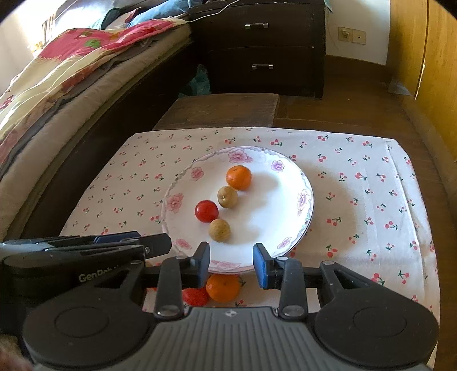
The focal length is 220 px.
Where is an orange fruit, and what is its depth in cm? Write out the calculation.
Position in the image: (238, 177)
Opposite edges: (226, 177), (251, 177)
Apparent size = 251 - 226 = 25 px
True size ≈ 3.3 cm
Distance = focal length * true size / apparent size = 220 * 3.3 / 25 = 29.0 cm
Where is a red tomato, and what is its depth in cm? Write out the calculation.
Position in the image: (207, 211)
Opposite edges: (194, 211), (218, 211)
Apparent size = 218 - 194 = 24 px
True size ≈ 2.9 cm
Distance = focal length * true size / apparent size = 220 * 2.9 / 24 = 26.6 cm
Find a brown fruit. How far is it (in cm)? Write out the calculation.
Position in the image: (227, 196)
Opposite edges: (227, 185), (227, 208)
Apparent size = 208 - 185 = 23 px
True size ≈ 2.8 cm
Distance = focal length * true size / apparent size = 220 * 2.8 / 23 = 26.8 cm
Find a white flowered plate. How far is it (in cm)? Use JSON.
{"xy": [272, 214], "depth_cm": 25.6}
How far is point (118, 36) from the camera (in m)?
0.526
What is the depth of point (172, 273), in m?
0.081
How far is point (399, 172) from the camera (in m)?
0.252
